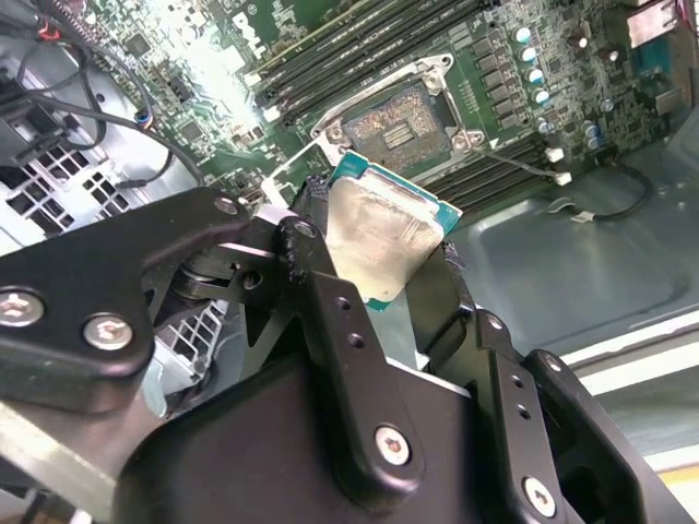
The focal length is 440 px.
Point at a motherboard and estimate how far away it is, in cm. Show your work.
Position in the image: (426, 86)
Edges: (154, 108), (677, 108)
Apparent size = 677 - 154 = 523 px
Actual size ≈ 32.9 cm
Depth = focal length × actual size / apparent size = 440 × 32.9 / 523 = 27.7 cm
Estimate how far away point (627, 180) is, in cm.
28.2
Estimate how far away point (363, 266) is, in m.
0.15
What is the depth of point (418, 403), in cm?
8.2
